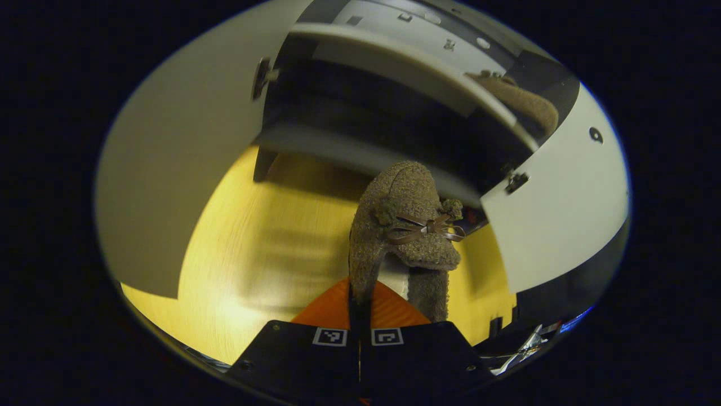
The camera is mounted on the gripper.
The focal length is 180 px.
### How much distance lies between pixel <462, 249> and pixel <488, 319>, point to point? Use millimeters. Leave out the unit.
274

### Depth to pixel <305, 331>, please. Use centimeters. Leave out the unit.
5.9

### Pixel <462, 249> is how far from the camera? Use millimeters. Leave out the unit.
377

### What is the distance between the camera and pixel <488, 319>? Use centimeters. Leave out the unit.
30.6

